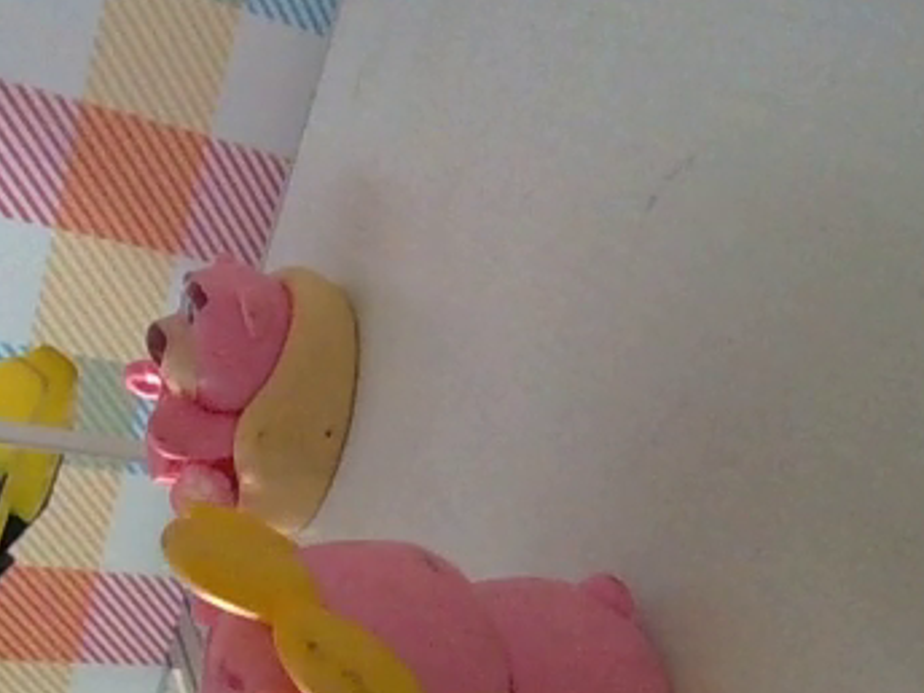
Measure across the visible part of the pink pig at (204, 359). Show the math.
Actual size ≈ 5.1 cm
Endpoints: (166, 483), (234, 265)
Size in pixels = √((234 - 166)² + (483 - 265)²) = 228 px
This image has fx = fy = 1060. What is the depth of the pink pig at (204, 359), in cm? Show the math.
Distance = focal length · actual size / size in pixels = 1060 · 5.1 / 228 = 23.7 cm
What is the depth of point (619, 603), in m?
0.14
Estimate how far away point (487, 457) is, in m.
0.18
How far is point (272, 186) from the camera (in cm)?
76.3
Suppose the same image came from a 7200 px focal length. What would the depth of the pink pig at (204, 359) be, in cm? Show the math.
Distance = focal length · actual size / size in pixels = 7200 · 5.1 / 228 = 161.1 cm
